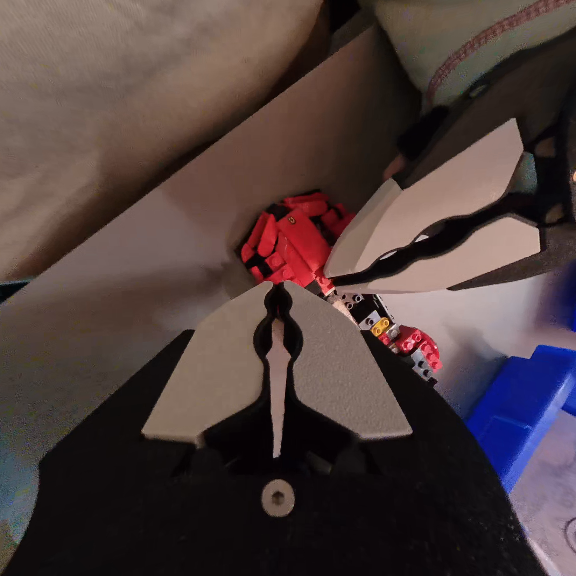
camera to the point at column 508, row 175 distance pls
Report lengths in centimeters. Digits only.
11.2

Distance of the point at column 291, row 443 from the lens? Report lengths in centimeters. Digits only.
18.1

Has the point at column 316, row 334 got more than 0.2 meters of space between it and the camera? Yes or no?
No

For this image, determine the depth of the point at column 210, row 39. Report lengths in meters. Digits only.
0.148

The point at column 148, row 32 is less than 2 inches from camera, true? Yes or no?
No

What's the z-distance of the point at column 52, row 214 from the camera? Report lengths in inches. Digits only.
5.7

